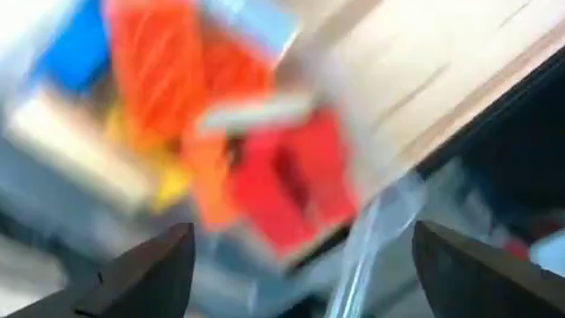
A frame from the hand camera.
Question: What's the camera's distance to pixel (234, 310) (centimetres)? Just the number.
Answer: 26.7

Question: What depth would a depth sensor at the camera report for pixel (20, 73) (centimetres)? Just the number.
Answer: 20.2

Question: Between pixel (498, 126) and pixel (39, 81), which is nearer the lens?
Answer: pixel (39, 81)

